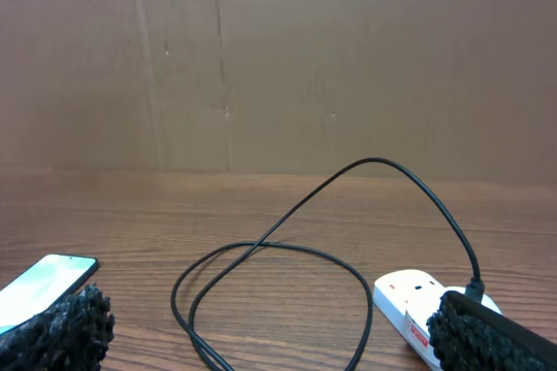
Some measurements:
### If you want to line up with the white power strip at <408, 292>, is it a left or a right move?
right

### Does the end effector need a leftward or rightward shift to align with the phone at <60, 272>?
left

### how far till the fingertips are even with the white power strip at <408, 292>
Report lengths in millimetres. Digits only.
175

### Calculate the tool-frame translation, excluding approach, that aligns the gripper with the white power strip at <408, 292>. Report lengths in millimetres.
right: 125; down: 154

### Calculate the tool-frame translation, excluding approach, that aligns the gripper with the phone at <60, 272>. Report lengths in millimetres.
left: 249; down: 178

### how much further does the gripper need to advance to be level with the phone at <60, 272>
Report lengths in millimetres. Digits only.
230

